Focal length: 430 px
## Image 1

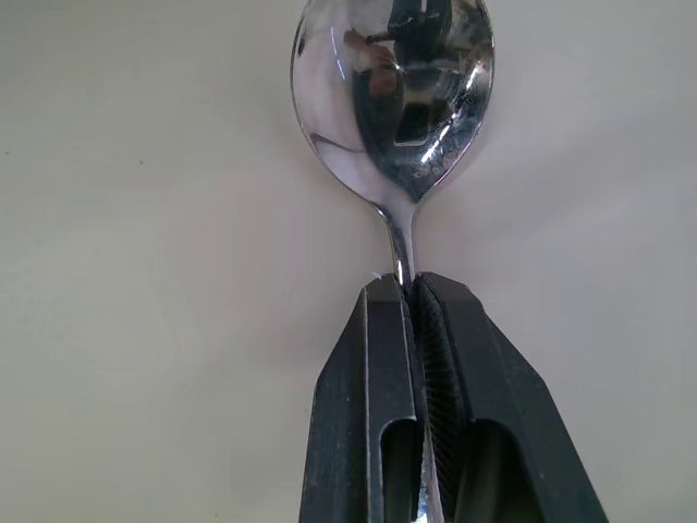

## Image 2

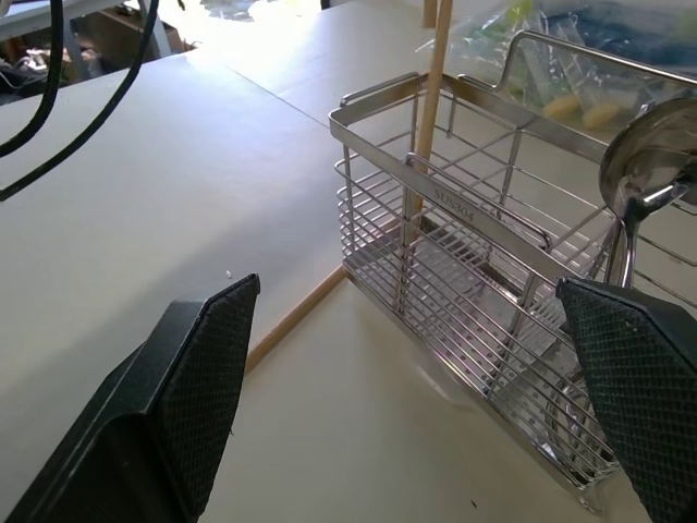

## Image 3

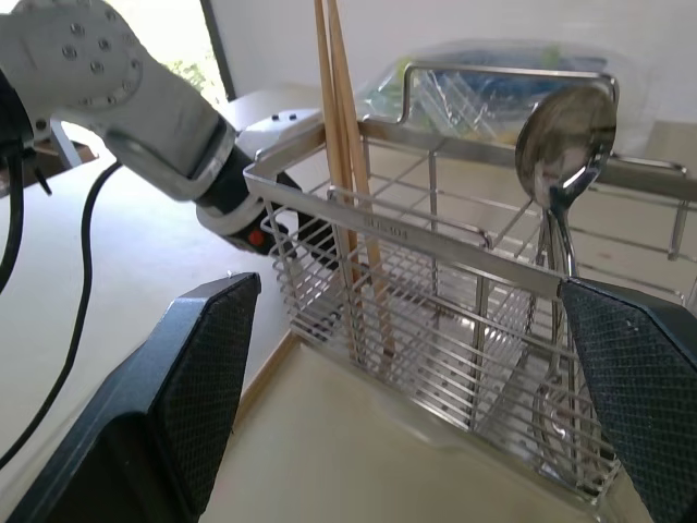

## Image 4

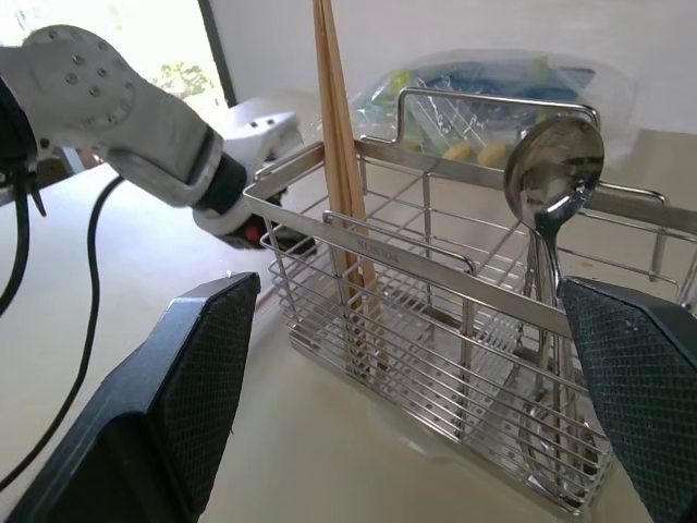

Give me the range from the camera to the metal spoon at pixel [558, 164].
7.2 inches
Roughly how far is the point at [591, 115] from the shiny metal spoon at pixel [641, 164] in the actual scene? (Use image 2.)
13.6 inches
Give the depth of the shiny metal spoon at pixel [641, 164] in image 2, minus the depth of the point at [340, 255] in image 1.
2.7 inches
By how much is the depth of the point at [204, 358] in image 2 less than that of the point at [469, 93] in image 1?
1.1 inches
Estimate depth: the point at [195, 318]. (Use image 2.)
2.9 inches
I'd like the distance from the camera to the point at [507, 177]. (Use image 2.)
11.0 inches
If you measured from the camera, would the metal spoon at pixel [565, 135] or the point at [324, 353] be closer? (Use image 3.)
The metal spoon at pixel [565, 135]
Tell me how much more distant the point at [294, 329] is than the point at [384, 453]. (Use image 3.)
3.0 inches
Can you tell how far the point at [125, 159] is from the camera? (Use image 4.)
10.4 inches
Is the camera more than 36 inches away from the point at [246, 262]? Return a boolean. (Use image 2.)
False
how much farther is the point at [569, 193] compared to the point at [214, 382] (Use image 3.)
4.4 inches
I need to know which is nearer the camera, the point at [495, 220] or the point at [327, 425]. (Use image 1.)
The point at [327, 425]
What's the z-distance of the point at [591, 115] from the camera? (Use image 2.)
18.4 inches
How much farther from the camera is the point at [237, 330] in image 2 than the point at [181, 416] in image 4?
1.0 inches
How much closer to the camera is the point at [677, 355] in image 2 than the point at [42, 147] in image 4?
6.8 inches
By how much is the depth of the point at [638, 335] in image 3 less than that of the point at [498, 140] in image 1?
1.5 inches
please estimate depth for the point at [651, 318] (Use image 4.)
2.8 inches
